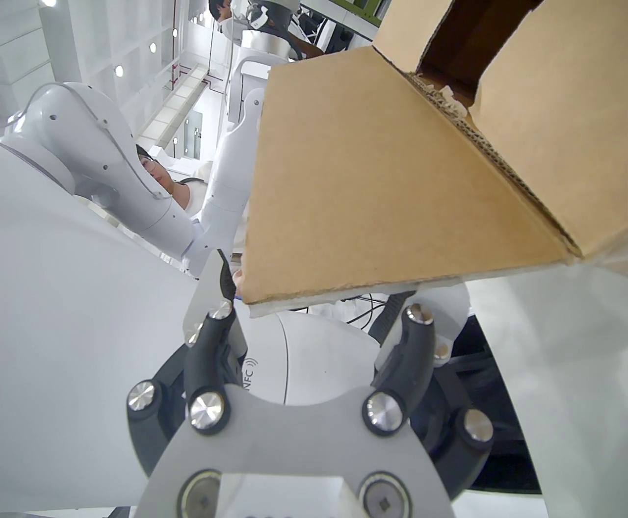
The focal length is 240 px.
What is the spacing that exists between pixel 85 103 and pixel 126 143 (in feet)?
0.208

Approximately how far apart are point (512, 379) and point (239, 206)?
0.462 m

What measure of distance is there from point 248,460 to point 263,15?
46.1 centimetres

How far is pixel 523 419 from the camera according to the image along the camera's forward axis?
0.186 metres

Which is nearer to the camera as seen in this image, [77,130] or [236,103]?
[77,130]

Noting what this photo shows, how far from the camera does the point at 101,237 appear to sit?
200 mm

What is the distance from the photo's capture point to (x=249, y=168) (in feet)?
1.342

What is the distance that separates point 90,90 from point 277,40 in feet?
0.846

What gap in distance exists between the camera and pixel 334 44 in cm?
242.7

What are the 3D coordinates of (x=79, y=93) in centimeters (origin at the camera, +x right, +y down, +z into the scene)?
(-25.5, -18.3, 25.1)

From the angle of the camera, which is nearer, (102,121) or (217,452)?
(217,452)

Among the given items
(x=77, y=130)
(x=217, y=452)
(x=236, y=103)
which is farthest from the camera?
(x=236, y=103)

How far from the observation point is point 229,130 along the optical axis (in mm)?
395

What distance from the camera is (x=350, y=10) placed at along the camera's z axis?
1151 millimetres

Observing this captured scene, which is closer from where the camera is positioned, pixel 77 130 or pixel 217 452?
pixel 217 452

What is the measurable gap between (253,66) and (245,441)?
44.1 cm

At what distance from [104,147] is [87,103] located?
0.052m

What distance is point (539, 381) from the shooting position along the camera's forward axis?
18.5 centimetres

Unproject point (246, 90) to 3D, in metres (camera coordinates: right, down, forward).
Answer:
(-0.086, -0.252, 0.359)

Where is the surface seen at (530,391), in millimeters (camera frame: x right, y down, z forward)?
(207, 126, 190)

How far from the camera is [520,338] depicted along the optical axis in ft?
0.688

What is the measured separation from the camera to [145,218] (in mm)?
377

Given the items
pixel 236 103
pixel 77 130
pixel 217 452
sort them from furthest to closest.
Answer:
pixel 236 103 → pixel 77 130 → pixel 217 452
